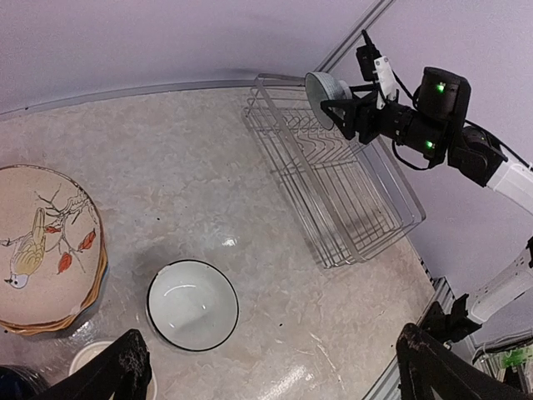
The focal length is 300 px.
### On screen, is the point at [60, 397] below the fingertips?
Yes.

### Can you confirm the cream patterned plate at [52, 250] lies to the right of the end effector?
No.

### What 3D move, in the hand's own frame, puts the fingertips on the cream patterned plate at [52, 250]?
Left by 24.8 cm, down by 8.5 cm, forward by 16.0 cm.

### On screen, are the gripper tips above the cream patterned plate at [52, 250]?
No.

